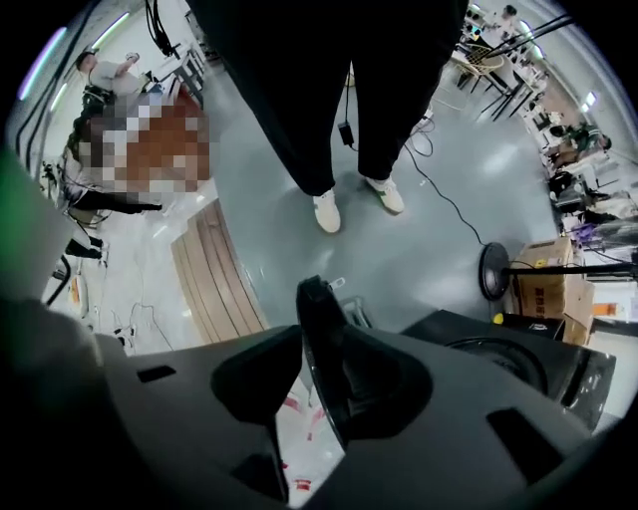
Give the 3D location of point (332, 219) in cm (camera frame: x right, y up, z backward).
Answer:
(4.9, 15.2, -68.6)

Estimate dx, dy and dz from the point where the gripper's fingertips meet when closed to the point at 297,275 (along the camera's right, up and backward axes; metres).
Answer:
(-0.109, -0.056, -0.597)

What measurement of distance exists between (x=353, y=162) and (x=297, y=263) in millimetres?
623

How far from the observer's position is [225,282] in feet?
2.579

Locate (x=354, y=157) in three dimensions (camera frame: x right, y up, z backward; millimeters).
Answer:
(182, 533, -757)

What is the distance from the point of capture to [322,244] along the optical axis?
0.716 metres

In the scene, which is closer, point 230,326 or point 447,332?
point 447,332

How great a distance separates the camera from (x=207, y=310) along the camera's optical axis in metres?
0.787

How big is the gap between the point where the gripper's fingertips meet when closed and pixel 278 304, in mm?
653

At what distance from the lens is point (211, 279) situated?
0.794m

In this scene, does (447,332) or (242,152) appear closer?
(447,332)

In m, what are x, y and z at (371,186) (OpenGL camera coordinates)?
(0.264, 0.352, -0.747)

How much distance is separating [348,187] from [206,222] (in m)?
0.883

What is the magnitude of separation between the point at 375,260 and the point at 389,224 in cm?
20.4

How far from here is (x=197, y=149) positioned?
2.409 feet

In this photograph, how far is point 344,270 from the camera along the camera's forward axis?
720mm

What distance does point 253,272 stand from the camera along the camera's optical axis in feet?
2.304

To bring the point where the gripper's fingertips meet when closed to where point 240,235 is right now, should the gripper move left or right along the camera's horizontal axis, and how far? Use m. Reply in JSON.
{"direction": "left", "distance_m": 0.407}

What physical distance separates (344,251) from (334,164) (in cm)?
47.7

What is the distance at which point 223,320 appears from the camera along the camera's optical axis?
0.780 meters

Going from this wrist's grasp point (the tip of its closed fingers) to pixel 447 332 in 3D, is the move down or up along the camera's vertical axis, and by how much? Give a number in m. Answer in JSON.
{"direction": "down", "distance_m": 0.297}

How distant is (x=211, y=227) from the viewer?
808mm

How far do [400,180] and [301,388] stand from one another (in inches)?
50.41

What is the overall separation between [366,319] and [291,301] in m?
0.384
